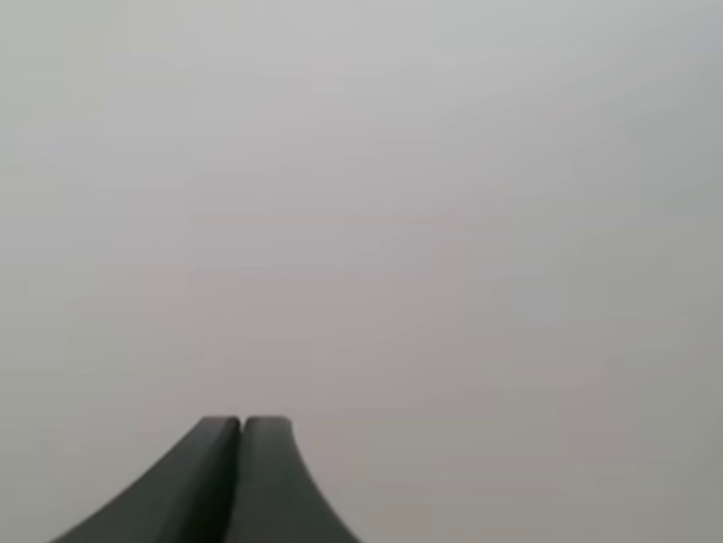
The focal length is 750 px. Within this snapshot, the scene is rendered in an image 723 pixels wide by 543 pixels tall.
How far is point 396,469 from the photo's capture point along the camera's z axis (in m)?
0.45

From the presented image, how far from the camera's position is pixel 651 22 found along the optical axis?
440 mm

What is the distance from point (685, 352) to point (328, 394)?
0.21 meters

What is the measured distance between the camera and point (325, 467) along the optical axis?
0.44m

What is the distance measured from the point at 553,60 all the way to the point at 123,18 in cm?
25.1

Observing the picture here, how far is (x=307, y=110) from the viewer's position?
0.43 meters

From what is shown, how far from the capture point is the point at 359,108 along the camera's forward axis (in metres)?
0.43

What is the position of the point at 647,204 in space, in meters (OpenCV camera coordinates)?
(0.167, -0.040, 0.446)

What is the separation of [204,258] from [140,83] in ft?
0.35

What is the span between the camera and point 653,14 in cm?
44.0

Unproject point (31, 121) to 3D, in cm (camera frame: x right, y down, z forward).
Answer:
(-19.2, -8.7, 42.1)

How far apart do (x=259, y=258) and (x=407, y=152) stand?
10.5 centimetres

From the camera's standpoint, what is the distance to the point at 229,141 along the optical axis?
16.82 inches

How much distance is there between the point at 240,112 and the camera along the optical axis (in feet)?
1.40

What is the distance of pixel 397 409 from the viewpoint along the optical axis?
442mm

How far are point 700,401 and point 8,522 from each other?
419 millimetres

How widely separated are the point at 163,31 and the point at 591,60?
24.9 cm

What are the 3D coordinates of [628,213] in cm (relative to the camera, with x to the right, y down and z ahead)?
(15.6, -3.4, 44.5)
